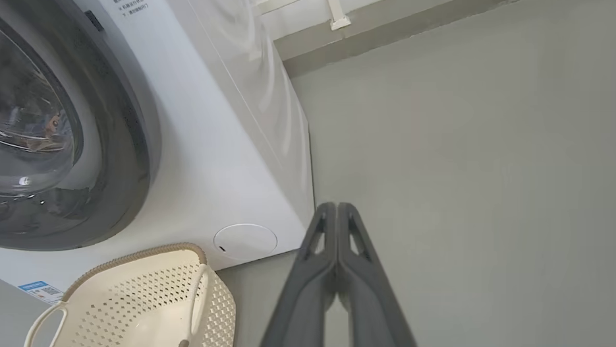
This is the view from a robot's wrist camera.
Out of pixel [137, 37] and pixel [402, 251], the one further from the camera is pixel [402, 251].
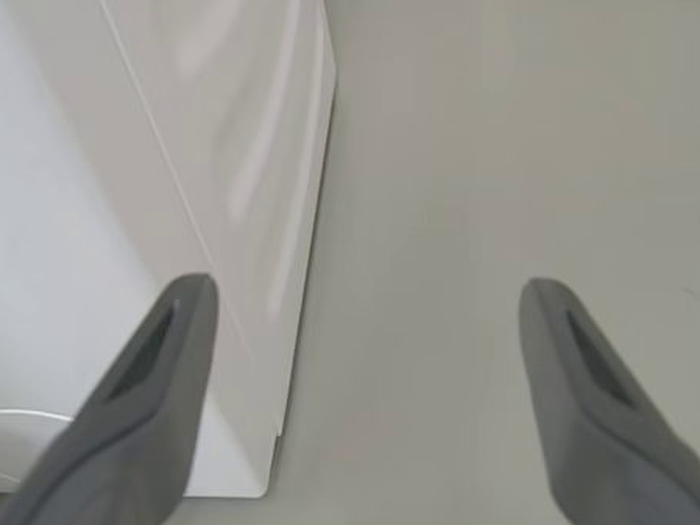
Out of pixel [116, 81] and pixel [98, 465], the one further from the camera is pixel [116, 81].
